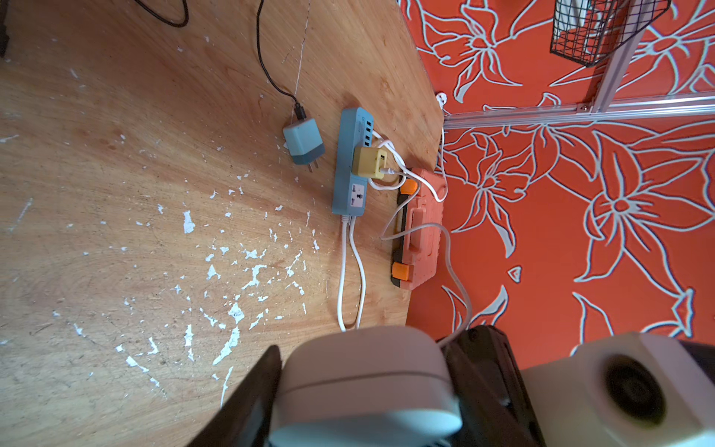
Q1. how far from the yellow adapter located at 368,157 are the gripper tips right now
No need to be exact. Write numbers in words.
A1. three hundred three millimetres

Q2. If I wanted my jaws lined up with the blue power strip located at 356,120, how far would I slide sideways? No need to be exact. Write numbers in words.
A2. eight millimetres to the left

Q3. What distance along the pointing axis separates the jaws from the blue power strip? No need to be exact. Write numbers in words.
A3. three hundred forty-four millimetres

